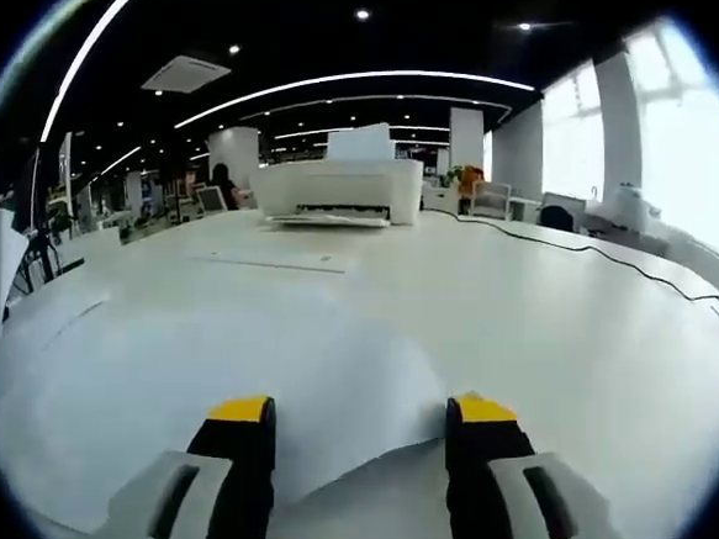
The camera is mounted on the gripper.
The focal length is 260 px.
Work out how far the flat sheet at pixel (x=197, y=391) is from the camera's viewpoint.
approx. 11.9cm
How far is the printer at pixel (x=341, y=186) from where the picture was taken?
approx. 58.4cm
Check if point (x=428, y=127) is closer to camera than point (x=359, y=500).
no
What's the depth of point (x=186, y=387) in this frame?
approx. 11.9cm
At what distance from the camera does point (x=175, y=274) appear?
approx. 30.3cm
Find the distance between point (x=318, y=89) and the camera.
approx. 404.8cm
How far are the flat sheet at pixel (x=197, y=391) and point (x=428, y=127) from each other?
approx. 651.8cm
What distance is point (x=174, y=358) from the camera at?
approx. 14.3cm
